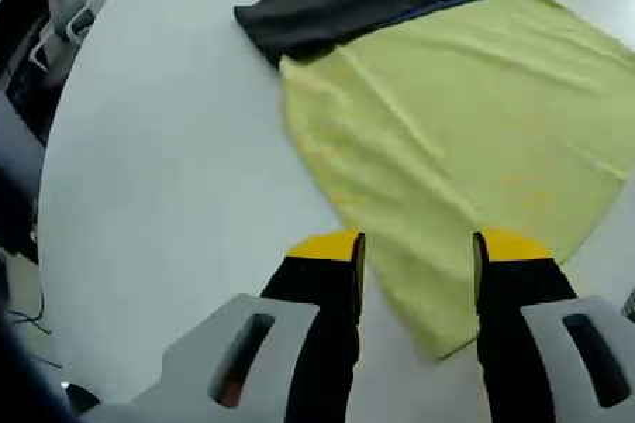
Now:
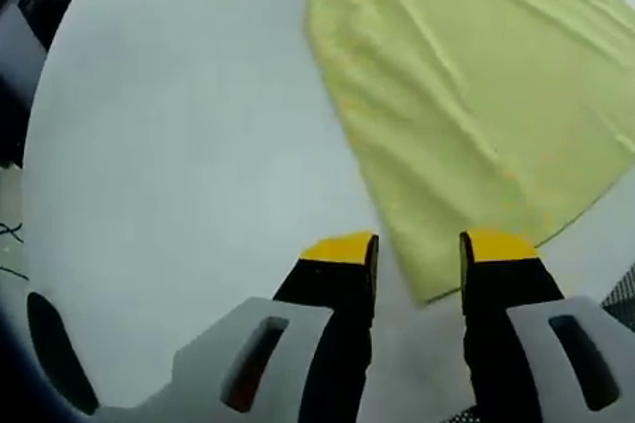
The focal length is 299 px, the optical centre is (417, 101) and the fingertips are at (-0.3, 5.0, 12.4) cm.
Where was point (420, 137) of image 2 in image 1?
[409, 215]
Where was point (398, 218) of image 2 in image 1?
[403, 292]
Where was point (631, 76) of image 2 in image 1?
[606, 102]
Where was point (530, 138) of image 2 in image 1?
[512, 193]
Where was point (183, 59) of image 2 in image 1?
[175, 166]
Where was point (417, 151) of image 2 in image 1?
[409, 229]
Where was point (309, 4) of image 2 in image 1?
[283, 100]
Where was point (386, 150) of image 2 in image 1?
[379, 232]
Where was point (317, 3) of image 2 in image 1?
[291, 98]
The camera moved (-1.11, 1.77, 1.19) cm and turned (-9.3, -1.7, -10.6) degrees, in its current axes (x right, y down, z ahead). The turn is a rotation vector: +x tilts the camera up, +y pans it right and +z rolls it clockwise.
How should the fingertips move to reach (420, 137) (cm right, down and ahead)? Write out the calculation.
Same point in image 1: (409, 215)
Lens distortion: too large to triangulate
Depth ~ 16.0 cm
Right of the camera = (x - centre x) * depth / focal length = (420 - 417) * 16.0 / 299 = 0.2 cm
Down from the camera = (y - centre y) * depth / focal length = (137 - 101) * 16.0 / 299 = 1.9 cm
From the fingertips = (right, down, depth) - fingertips = (0.2, 1.9, 16.0) - (-0.3, 5.0, 12.4) = (0.5, -3.1, 3.6) cm
Is that point where the fingertips would close? no
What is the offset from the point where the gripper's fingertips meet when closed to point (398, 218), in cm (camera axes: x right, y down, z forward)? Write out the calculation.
Same point in image 1: (403, 292)
Lens distortion: too large to triangulate
Depth ~ 13.5 cm
Right of the camera ~ -0.9 cm
Down from the camera ~ 5.6 cm
From the fingertips = (right, down, depth) - fingertips = (-0.9, 5.6, 13.5) - (-0.3, 5.0, 12.4) = (-0.6, 0.6, 1.1) cm
Is that point where the fingertips would close? maybe
